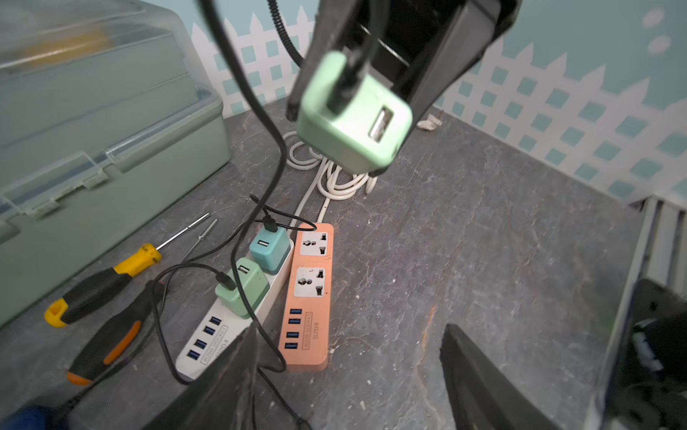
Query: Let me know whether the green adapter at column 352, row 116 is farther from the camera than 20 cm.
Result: No.
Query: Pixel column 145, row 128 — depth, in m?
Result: 0.29 m.
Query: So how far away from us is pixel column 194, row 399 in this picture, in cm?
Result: 6 cm.
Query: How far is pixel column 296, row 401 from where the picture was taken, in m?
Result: 0.23 m.
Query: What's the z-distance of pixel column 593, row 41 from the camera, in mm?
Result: 406 mm.
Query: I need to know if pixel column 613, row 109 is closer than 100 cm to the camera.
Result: Yes.
